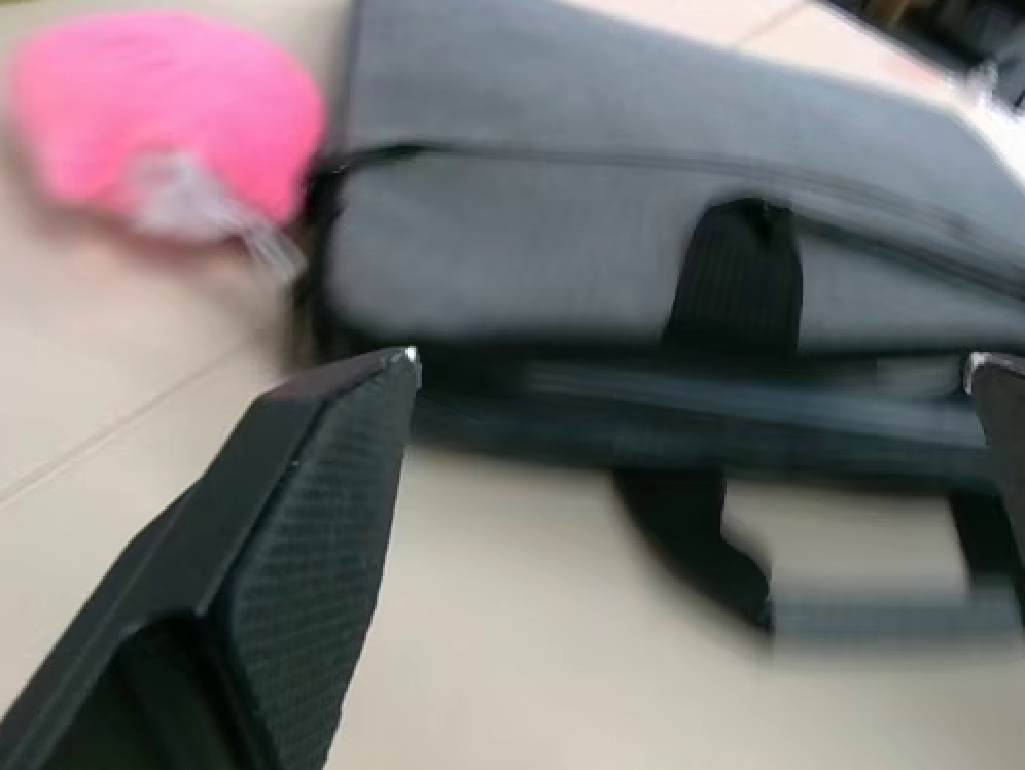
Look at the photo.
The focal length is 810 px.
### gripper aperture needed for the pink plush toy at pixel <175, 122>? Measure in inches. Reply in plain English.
Edge to edge, the pink plush toy at pixel <175, 122> spans 3.8 inches.

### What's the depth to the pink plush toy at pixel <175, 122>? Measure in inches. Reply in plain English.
The pink plush toy at pixel <175, 122> is at a depth of 9.7 inches.

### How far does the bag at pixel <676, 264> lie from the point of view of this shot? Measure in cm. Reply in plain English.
The bag at pixel <676, 264> is at a depth of 24.5 centimeters.

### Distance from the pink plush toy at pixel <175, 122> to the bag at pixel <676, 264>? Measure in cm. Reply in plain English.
The segment joining the bag at pixel <676, 264> and the pink plush toy at pixel <175, 122> has a length of 16.0 centimeters.

